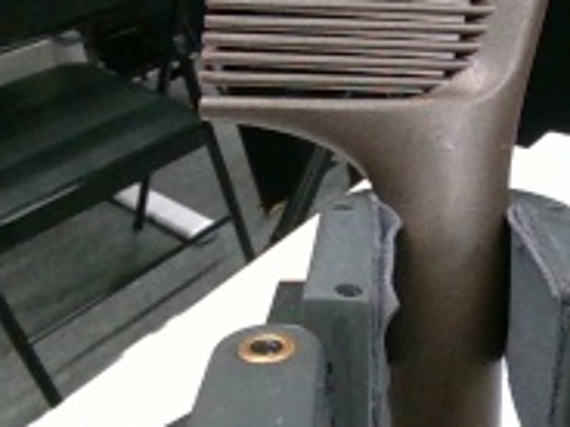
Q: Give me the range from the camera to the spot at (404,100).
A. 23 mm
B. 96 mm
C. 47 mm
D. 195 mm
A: B
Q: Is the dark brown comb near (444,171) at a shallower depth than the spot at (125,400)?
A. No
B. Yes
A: B
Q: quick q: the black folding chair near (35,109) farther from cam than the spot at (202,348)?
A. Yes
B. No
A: A
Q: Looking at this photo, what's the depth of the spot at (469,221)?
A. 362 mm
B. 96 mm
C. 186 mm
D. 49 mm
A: B
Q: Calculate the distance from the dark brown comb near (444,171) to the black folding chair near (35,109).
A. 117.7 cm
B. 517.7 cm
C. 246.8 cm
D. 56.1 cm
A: A
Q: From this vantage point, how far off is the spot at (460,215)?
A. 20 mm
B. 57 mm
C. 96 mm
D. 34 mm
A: C
